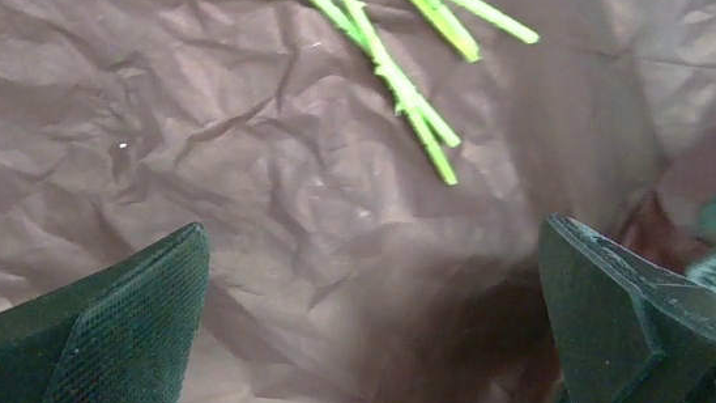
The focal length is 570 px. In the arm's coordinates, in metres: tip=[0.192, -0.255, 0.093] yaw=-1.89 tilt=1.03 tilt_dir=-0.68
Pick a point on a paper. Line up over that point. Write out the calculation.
Paper: at (13, 42)
Where the gripper would land: (279, 220)
Error right in the image: about -0.087 m
Error up in the image: about 0.057 m
Image right, in the arm's axes = (cos(yaw), sin(yaw)) = (cos(-1.89), sin(-1.89)) = (-0.314, -0.949)
Image up, in the arm's axes = (-sin(yaw), cos(yaw)) = (0.949, -0.314)
Move = error right * image right + error up * image up = -0.087 * (-0.314, -0.949) + 0.057 * (0.949, -0.314) = (0.081, 0.065) m
Goal = tip + move = (0.192, -0.255) + (0.081, 0.065) = (0.273, -0.190) m
Distance to move = sqrt(0.081^2 + 0.065^2) = 0.104 m
Lined up already (within 0.02 m)? 0.104 >= 0.02, so no
